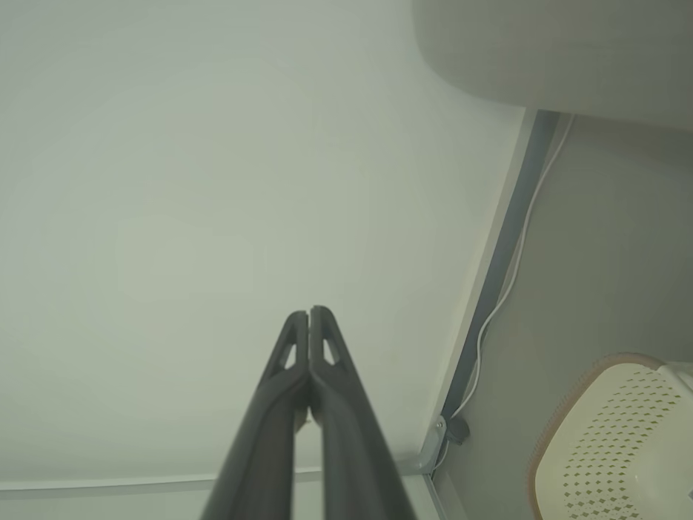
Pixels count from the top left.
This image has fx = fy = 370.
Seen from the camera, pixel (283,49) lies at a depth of 21.5 inches.
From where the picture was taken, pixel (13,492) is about 31.3 inches away.
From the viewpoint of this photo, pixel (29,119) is 19.8 inches away.
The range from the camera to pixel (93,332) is 26.5 inches.
